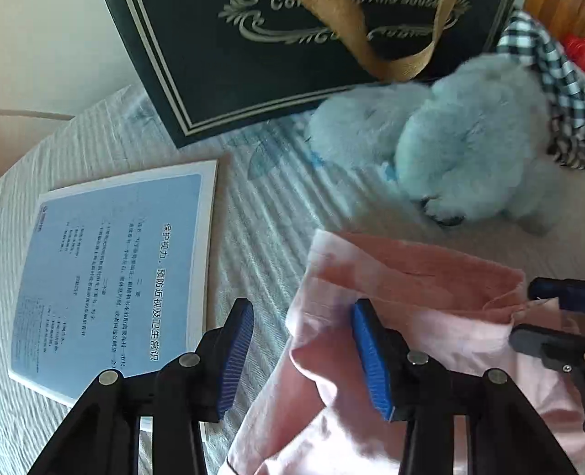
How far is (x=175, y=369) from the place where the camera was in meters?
0.071

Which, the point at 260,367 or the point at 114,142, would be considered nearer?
the point at 260,367

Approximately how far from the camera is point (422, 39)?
14.6 centimetres

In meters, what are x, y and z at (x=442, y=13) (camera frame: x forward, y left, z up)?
(0.110, -0.089, 0.135)

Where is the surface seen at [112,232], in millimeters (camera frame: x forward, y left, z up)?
(161, 121, 3)

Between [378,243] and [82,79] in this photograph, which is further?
[82,79]

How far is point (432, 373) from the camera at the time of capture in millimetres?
68

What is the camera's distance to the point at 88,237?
0.161 metres

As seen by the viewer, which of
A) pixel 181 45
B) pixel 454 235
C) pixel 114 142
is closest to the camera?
pixel 181 45

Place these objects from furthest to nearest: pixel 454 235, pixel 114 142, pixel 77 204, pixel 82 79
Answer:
pixel 82 79 → pixel 114 142 → pixel 77 204 → pixel 454 235

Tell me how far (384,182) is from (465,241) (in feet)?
0.205

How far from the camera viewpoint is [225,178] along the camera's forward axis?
17.4 cm

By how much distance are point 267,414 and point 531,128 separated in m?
0.190

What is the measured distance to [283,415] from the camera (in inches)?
4.31

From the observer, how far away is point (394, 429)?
0.092 metres

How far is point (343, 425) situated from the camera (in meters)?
0.093

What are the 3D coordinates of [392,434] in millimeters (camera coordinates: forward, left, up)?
(91, -41, -82)

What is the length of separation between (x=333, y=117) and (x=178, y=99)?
0.317 ft

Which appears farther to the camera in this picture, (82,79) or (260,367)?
(82,79)

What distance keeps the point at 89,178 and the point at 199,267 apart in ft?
0.459

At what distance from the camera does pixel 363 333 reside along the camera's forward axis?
0.326 ft

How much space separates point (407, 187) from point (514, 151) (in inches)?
2.51

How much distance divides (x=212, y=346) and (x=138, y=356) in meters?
0.078
